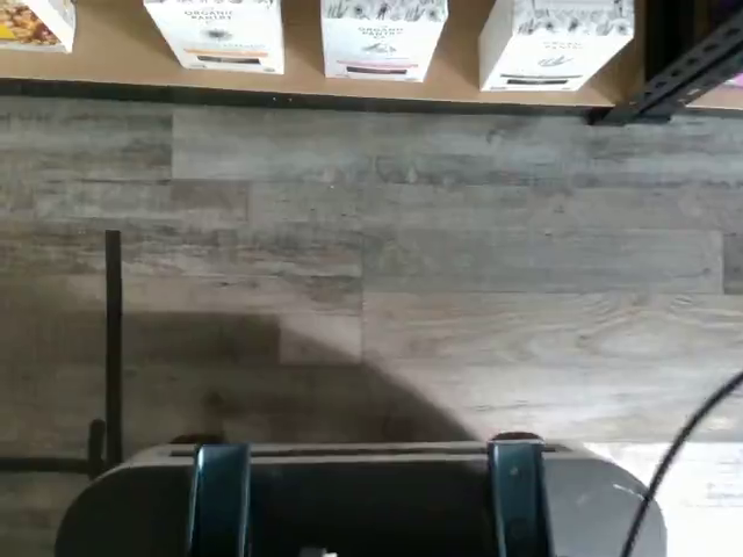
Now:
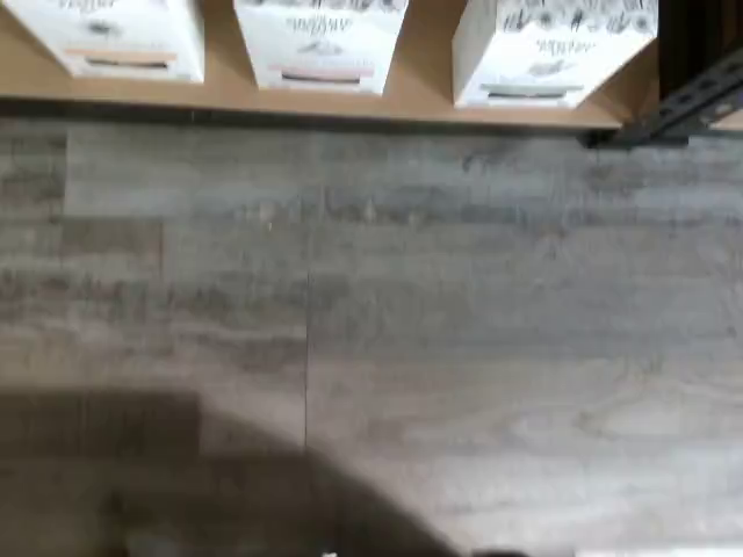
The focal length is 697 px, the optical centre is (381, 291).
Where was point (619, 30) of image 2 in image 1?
[605, 33]
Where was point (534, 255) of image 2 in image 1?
[544, 210]
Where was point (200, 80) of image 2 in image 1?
[281, 72]
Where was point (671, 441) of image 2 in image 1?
[654, 360]
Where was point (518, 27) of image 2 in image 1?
[529, 32]
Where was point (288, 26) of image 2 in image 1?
[358, 32]
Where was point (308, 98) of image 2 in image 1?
[365, 84]
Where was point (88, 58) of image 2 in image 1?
[199, 56]
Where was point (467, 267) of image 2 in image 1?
[489, 219]
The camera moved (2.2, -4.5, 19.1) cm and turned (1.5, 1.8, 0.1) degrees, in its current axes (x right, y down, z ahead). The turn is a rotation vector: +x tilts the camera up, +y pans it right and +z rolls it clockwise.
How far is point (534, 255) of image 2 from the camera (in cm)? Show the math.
Same point in image 1: (544, 210)
Lens distortion: small
Corrected for the turn = (544, 210) rotated by (-1.5, -1.8, -0.1) degrees = (521, 229)
Shift in y = 229 - 255 = -26 px
Pixels from centre = 229 - 291 = -62 px
Depth = (focal length * move down - pixels from centre * move ahead) / shift = (697 * (-4.5) - (-62) * 19.1) / (-26) = (-3136.5 - (-1184.2)) / (-26) = -1952.3 / (-26) = 75.1 cm
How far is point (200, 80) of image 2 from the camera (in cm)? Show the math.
Same point in image 1: (281, 72)
Lens distortion: small
Corrected for the turn = (281, 72) rotated by (-1.5, -1.8, -0.1) degrees = (259, 91)
Shift in x = 259 - 200 = 59 px
Pixels from centre = 259 - 381 = -122 px
Depth = (focal length * move right - pixels from centre * move ahead) / shift = (697 * 2.2 - (-122) * 19.1) / 59 = (1533.4 - (-2330.2)) / 59 = 3863.6 / 59 = 65.5 cm
